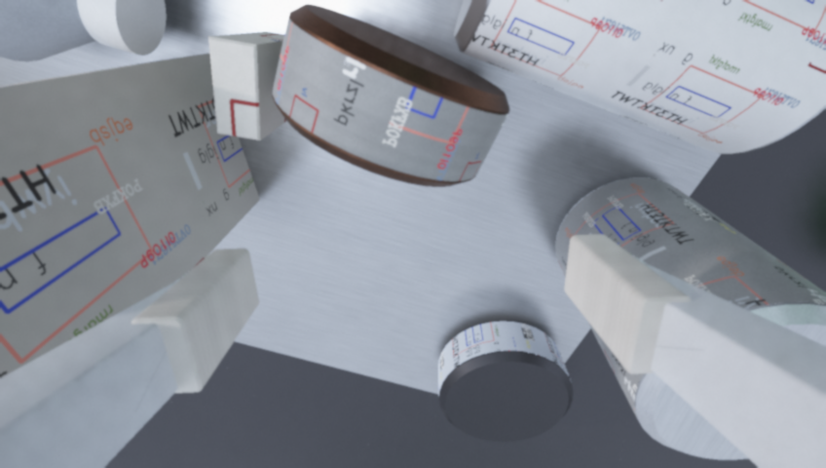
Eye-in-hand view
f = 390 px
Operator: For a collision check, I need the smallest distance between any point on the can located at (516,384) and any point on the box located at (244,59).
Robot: Roughly 6.6 inches.
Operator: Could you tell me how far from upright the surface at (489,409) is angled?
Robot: Roughly 90 deg.
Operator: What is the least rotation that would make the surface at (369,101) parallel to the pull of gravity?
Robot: Roughly 83 deg.
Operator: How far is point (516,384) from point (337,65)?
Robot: Roughly 8.1 inches.
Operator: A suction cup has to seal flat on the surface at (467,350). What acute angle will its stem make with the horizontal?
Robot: Roughly 0 deg.
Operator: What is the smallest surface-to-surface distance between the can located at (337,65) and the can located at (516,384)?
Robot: Roughly 4.7 inches.
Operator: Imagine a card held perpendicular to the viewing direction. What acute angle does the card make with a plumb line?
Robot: Roughly 61 deg.
